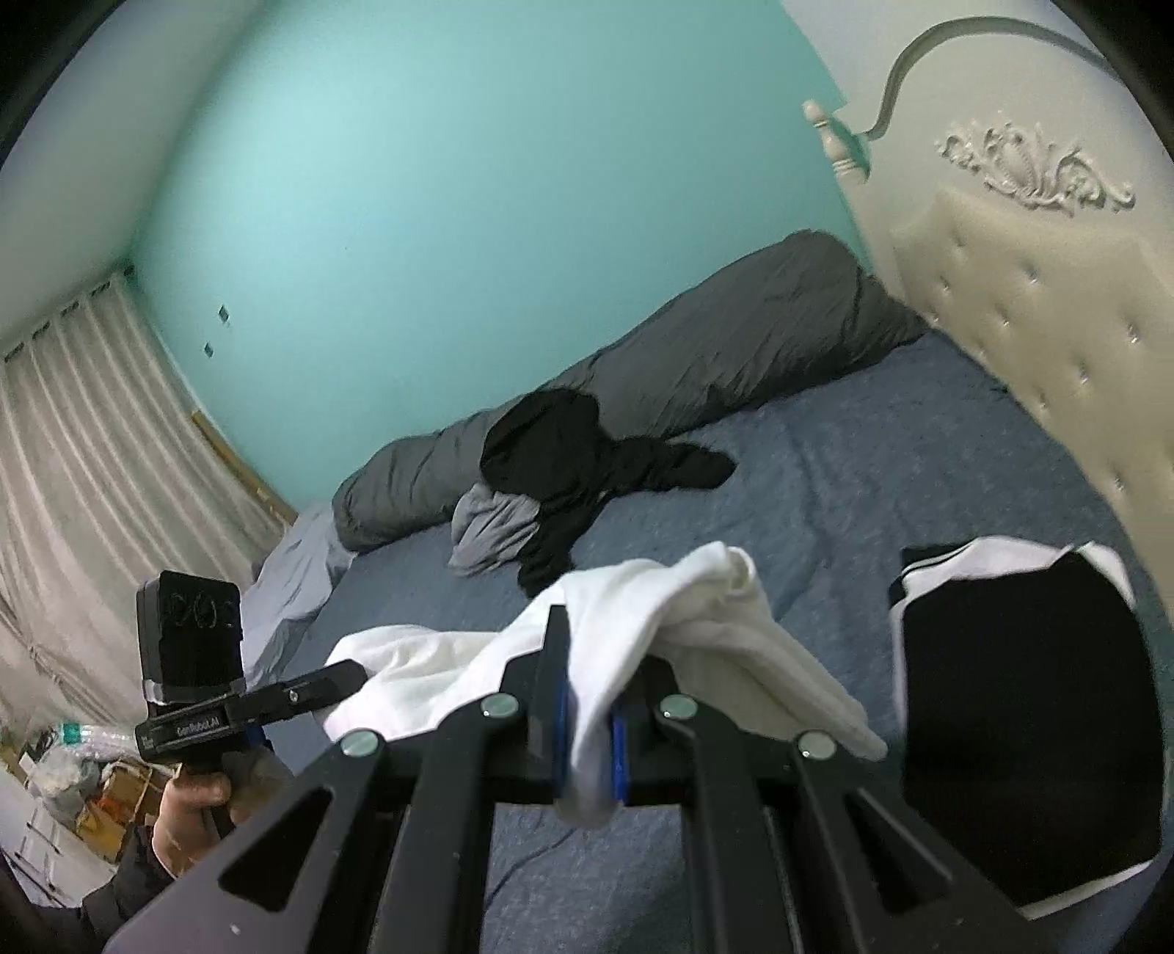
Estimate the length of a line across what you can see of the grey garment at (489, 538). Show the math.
True size ≈ 19.3 cm
Opposite edges: (480, 572), (503, 493)
Size in pixels = sqrt((503 - 480)^2 + (572 - 493)^2) = 82 px
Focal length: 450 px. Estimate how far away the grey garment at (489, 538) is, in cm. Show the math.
Distance from the camera = focal length * true size / size in pixels = 450 * 19.3 / 82 = 105.9 cm
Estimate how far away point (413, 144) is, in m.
0.832
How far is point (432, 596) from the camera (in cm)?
103.6
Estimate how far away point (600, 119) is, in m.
0.763
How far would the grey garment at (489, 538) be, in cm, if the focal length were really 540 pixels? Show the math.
Distance from the camera = focal length * true size / size in pixels = 540 * 19.3 / 82 = 127.1 cm
